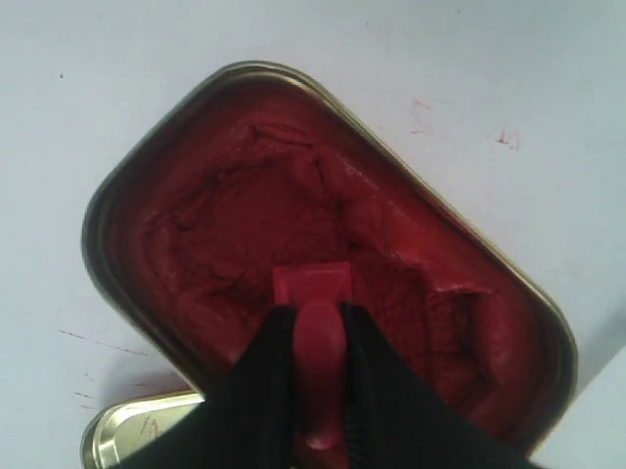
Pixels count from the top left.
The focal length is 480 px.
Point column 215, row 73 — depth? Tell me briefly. Looks like 195 millimeters.
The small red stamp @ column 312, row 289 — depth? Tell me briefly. Looks like 121 millimeters.
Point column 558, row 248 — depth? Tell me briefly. Looks like 195 millimeters.
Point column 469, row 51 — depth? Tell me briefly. Looks like 189 millimeters.
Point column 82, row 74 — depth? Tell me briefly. Looks like 203 millimeters.
